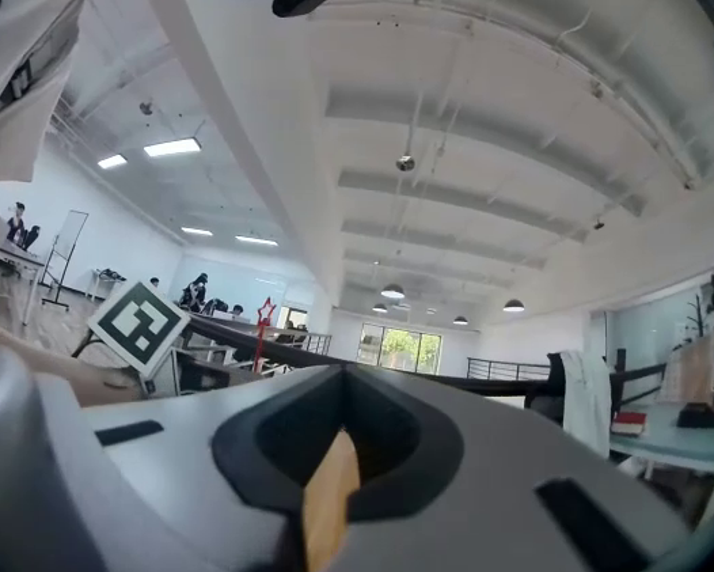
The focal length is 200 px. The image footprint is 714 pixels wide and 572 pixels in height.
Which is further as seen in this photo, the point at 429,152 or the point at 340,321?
the point at 340,321

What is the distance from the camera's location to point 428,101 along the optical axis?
1.716 meters

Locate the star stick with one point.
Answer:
[266,319]

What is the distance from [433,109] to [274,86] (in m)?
1.770

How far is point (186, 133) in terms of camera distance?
2.282m

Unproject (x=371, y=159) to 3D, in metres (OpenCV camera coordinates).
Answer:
(0.244, -1.928, 2.812)

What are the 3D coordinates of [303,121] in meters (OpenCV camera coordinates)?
(-0.521, -1.657, 1.657)

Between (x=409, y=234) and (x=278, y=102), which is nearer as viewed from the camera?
(x=278, y=102)

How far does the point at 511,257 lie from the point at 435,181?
3111 mm

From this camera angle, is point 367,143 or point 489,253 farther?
point 489,253

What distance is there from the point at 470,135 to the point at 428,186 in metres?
1.336

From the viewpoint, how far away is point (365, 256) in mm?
6005

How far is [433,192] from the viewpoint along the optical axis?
321.1 centimetres

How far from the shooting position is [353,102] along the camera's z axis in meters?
1.881

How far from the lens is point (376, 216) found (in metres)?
4.250

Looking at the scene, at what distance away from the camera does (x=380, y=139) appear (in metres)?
2.408

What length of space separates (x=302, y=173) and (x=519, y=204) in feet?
11.981

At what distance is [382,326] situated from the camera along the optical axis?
6.914 m
